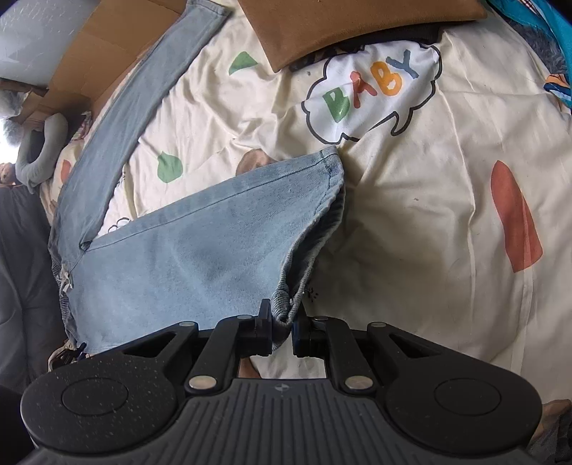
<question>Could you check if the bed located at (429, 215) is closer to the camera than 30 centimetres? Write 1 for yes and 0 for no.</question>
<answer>1</answer>
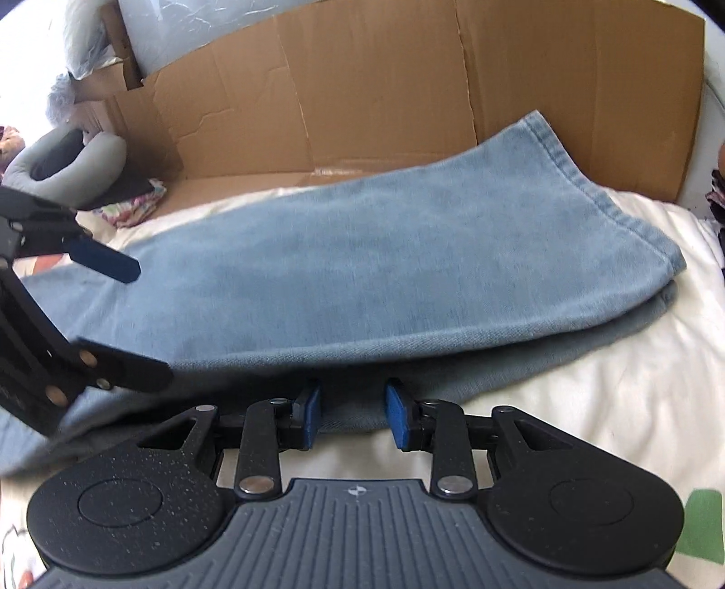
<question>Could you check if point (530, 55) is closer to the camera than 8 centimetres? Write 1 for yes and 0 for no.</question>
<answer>0</answer>
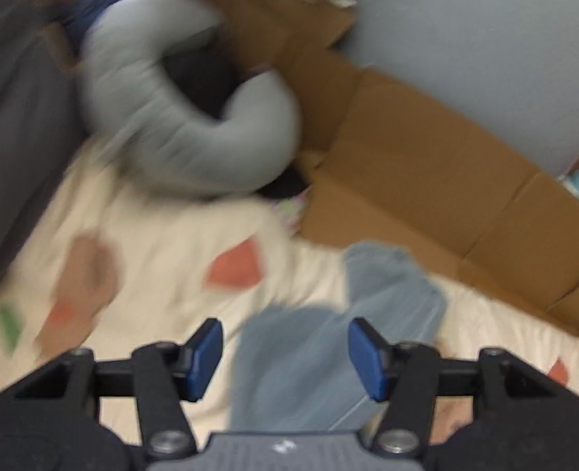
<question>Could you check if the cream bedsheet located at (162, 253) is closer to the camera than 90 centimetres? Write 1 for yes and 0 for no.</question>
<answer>1</answer>
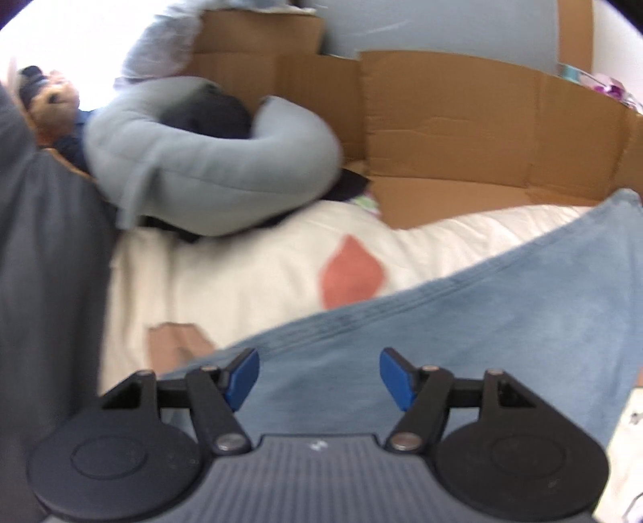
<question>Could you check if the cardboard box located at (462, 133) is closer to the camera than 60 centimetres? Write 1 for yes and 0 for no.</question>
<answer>1</answer>
